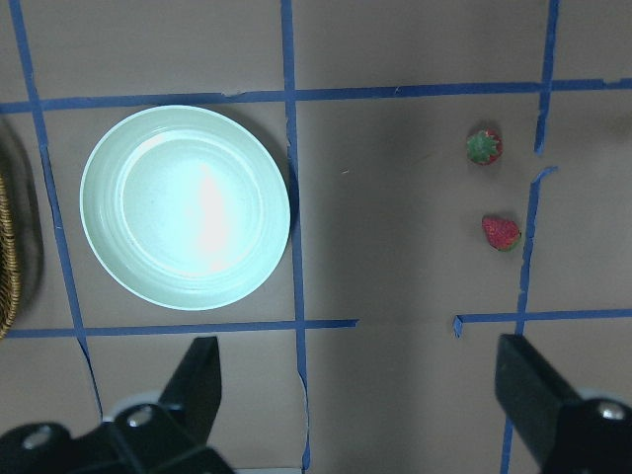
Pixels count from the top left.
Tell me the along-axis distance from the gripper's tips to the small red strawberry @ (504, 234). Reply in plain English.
About 11.6 in along the axis.

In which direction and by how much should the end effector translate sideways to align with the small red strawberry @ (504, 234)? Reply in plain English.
6.2 in right, roughly.

